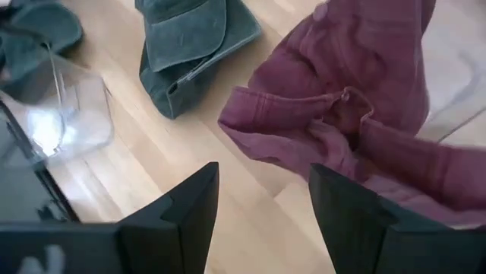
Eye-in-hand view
Suppose the grey hat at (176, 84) stays put and the gripper edges left from the camera's view. Does the gap between them shrink?
[A] no [B] yes
Answer:
B
From the camera's view, to which side is the gripper displaced from the grey hat, left or right?
[A] left [B] right
Answer:
B
Does the left half of the photo contain less or more of the red fabric at (329, 109) than the right half?
[A] less [B] more
Answer:
A
